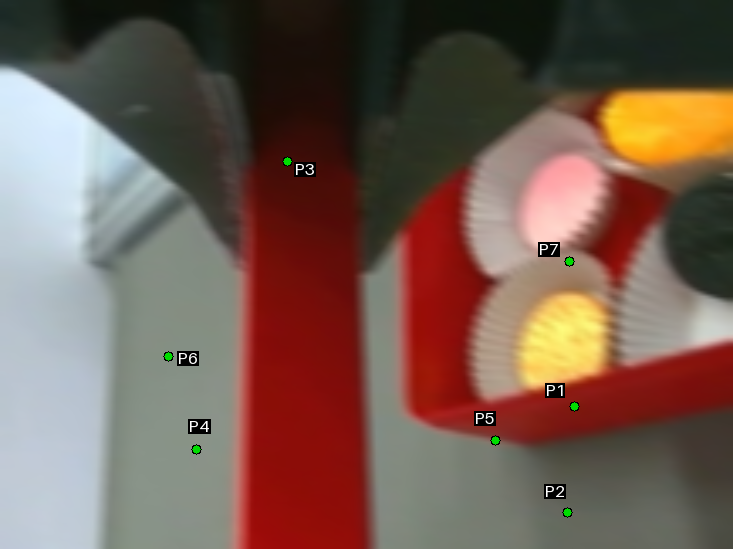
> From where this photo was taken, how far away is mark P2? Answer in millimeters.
384 mm
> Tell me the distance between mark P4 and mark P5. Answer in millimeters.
285 mm
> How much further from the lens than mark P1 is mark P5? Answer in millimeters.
80 mm
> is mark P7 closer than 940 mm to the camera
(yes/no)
Yes
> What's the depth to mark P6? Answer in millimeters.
714 mm
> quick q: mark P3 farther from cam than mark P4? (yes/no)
No
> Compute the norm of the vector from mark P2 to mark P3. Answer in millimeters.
318 mm
